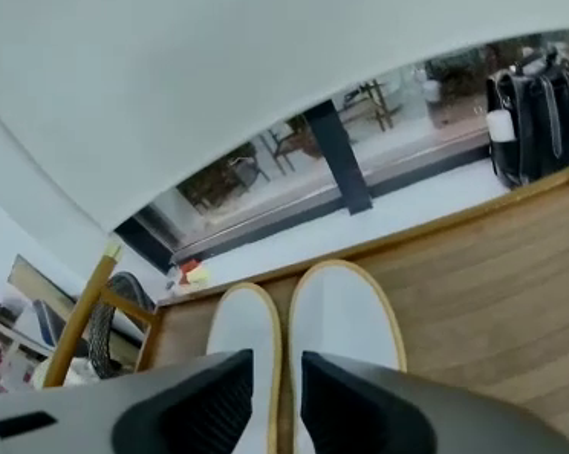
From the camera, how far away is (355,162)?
616 millimetres

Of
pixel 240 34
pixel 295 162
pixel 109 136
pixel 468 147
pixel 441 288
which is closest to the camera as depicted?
pixel 441 288

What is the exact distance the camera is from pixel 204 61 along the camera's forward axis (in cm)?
42.8

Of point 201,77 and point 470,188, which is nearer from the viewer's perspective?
point 201,77

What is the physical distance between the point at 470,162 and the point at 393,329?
0.73m

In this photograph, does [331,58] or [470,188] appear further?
[470,188]

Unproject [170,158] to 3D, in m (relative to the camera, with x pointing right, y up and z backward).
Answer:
(-0.309, 0.191, -0.582)

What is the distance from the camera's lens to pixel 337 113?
1.744 feet

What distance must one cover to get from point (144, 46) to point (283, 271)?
1.851 ft

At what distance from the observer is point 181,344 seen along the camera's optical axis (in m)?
0.30

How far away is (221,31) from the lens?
1.270 feet

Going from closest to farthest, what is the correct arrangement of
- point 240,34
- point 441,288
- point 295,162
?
point 441,288, point 240,34, point 295,162

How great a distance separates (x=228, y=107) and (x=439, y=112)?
2.623 ft

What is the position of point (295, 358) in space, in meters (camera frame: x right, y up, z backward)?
(0.012, -0.135, -0.216)

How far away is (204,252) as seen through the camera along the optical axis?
97.3 cm

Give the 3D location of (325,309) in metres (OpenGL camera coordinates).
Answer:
(0.042, -0.085, -0.227)

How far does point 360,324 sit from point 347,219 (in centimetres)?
56.8

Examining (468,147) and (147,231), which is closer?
(468,147)

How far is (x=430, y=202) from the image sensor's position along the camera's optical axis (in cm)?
61.6

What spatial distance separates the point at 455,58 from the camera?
24.22 inches

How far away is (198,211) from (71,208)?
66.9 cm

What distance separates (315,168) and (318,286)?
2.500 ft

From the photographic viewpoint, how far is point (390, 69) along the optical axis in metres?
0.42
